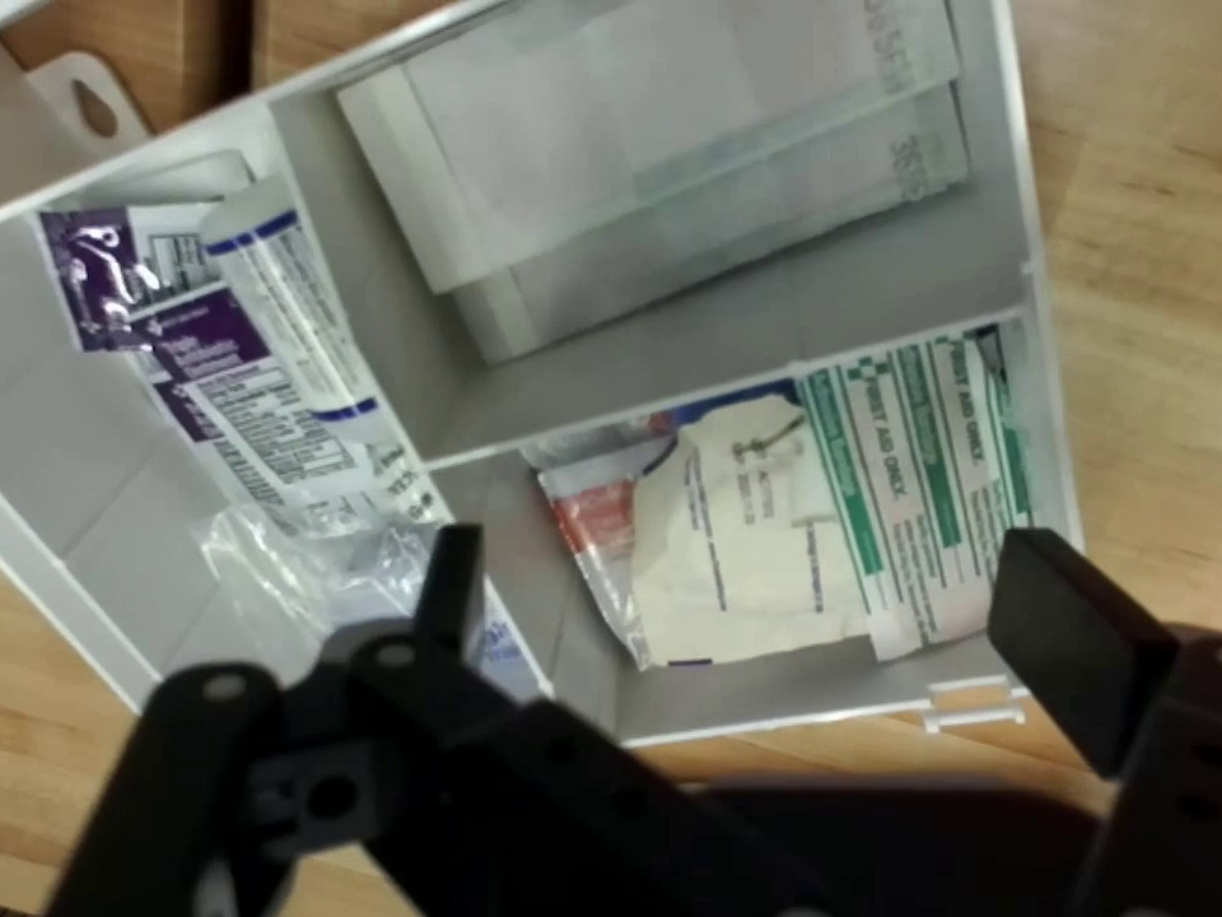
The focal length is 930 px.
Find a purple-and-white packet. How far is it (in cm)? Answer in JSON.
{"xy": [130, 259], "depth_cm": 19.7}
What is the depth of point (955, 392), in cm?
17.7
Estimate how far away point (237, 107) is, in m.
0.15
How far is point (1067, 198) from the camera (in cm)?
17.6
